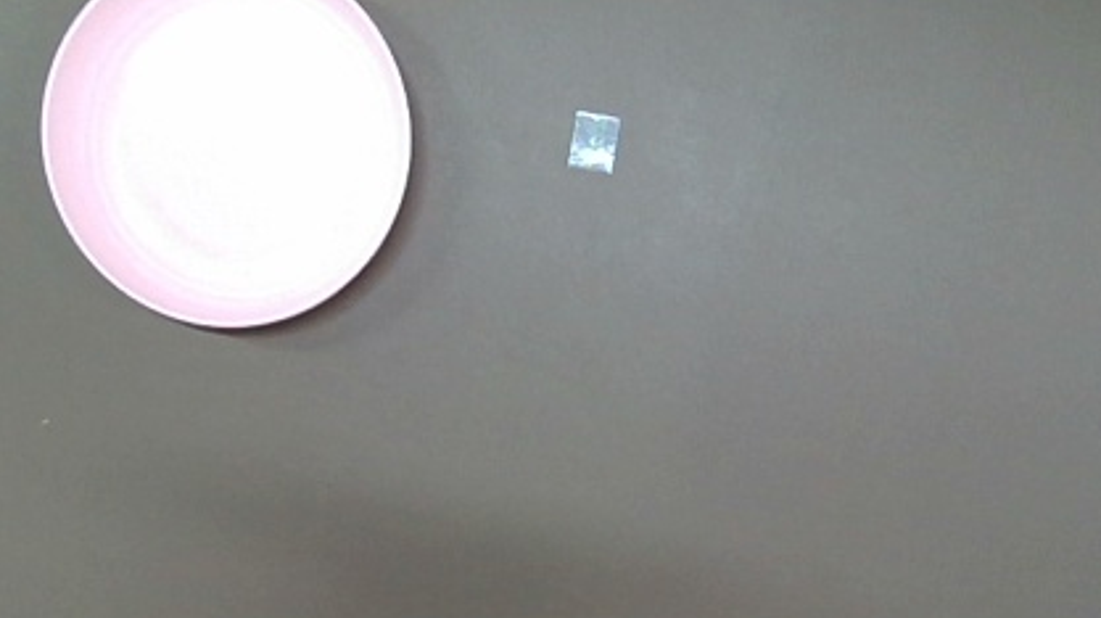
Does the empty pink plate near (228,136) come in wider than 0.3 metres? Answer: No.
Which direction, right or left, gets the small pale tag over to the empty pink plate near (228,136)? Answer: left
